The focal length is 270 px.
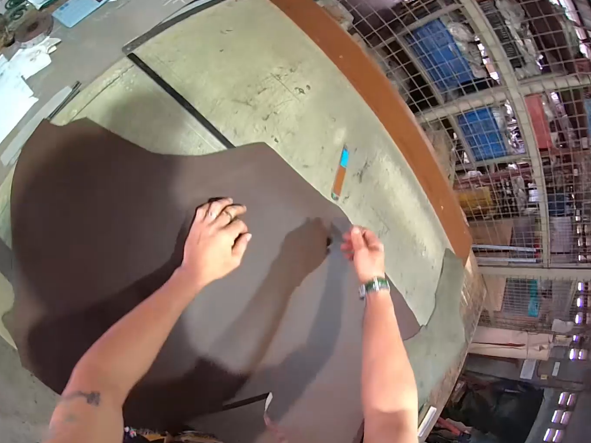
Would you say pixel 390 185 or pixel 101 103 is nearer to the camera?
pixel 101 103

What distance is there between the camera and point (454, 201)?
3.705ft

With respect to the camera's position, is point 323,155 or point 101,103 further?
point 323,155

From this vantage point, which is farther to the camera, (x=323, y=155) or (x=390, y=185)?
(x=390, y=185)

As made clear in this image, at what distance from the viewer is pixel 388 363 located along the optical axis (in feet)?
1.146

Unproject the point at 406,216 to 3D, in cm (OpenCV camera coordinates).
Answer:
(36.6, -1.9, 82.3)

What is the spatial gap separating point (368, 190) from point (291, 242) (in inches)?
11.79

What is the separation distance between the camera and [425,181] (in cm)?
98.1

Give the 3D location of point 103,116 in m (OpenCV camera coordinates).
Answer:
(-0.333, -0.193, 0.354)

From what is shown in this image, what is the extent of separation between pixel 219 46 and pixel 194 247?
1.476 feet

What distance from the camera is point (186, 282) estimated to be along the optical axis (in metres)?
0.391

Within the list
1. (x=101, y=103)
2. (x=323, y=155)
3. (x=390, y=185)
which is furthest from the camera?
(x=390, y=185)

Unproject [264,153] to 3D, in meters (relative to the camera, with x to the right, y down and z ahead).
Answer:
(-0.064, -0.142, 0.538)

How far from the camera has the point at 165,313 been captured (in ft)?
1.170

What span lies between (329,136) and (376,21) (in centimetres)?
71.1

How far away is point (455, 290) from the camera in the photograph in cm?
108.2

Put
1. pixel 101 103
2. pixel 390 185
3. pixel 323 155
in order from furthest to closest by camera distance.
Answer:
pixel 390 185
pixel 323 155
pixel 101 103

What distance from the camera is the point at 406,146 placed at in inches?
36.09

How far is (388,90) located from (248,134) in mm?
631

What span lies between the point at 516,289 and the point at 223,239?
200.6cm

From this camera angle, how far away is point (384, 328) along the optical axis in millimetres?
400

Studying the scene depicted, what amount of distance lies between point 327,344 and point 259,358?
18.9 centimetres

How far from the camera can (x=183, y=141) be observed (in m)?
0.441
